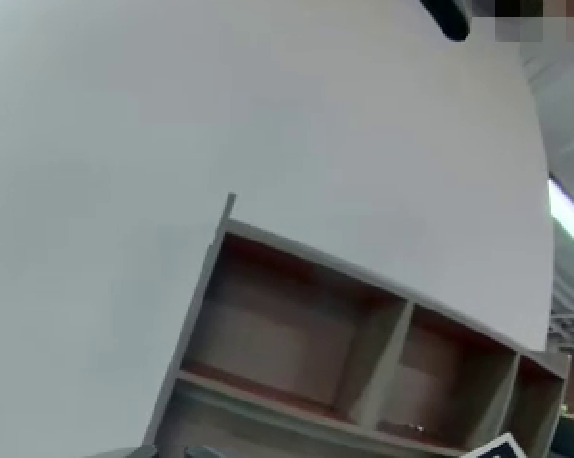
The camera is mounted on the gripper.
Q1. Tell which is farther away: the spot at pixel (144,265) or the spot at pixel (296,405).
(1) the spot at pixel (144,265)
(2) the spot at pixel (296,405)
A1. 1

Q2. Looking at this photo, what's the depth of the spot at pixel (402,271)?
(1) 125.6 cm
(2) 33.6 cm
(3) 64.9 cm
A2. 3

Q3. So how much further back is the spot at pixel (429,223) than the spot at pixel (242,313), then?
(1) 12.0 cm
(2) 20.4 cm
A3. 2

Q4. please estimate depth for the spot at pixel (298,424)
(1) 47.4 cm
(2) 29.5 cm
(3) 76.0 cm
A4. 1

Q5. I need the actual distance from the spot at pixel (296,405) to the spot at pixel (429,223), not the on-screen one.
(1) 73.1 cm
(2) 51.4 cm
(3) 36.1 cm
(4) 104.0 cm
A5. 2

